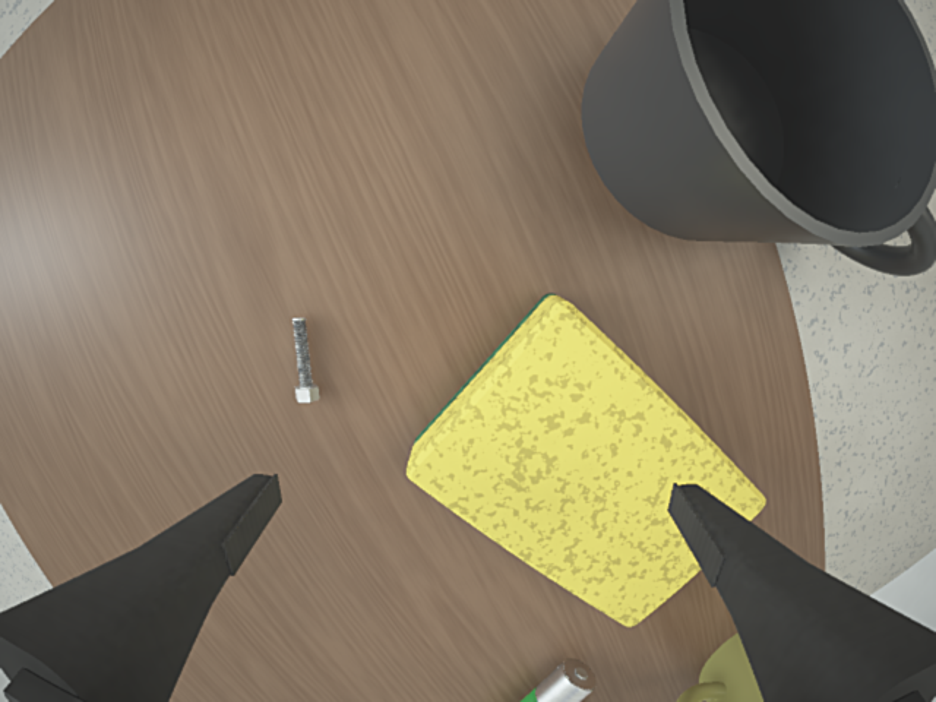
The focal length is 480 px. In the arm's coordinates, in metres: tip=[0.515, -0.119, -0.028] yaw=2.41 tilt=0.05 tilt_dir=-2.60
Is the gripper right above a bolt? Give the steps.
Bolt: at (303, 363)
Going straight down, the gripper lands at: (474, 434)
Gap right in the picture ≈ -0.059 m
Gap up in the picture ≈ 0.015 m
Picture right, in the arm's axes = (cos(yaw), sin(yaw)) = (cos(2.41), sin(2.41)) = (-0.744, 0.668)
Picture up, in the arm's axes = (-sin(yaw), cos(yaw)) = (-0.668, -0.744)
Move = gap right × picture right + gap up × picture up = -0.059 × (-0.744, 0.668) + 0.015 × (-0.668, -0.744) = (0.034, -0.051) m
Target = tip + move = (0.515, -0.119) + (0.034, -0.051) = (0.549, -0.170) m
Length of the move = √(0.034² + (-0.051)²) = 0.061 m
Lined up (within 0.02 m)? 0.061 ≥ 0.02, so no
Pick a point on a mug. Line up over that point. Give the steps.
Mug: at (789, 110)
Going straight down, the gripper lands at: (474, 434)
Gap right in the picture ≈ 0.115 m
Gap up in the picture ≈ 0.114 m
Picture right, in the arm's axes = (cos(yaw), sin(yaw)) = (cos(2.41), sin(2.41)) = (-0.744, 0.668)
Picture up, in the arm's axes = (-sin(yaw), cos(yaw)) = (-0.668, -0.744)
Move = gap right × picture right + gap up × picture up = 0.115 × (-0.744, 0.668) + 0.114 × (-0.668, -0.744) = (-0.162, -0.008) m
Target = tip + move = (0.515, -0.119) + (-0.162, -0.008) = (0.353, -0.127) m
Length of the move = √((-0.162)² + (-0.008)²) = 0.162 m
Lined up before moving (within 0.02 m)? 0.162 ≥ 0.02, so no
